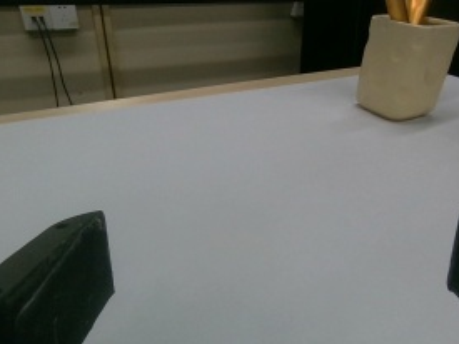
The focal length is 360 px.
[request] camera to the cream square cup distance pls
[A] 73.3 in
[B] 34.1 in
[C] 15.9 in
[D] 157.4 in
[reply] [C]
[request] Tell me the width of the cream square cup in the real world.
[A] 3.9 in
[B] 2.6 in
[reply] [A]
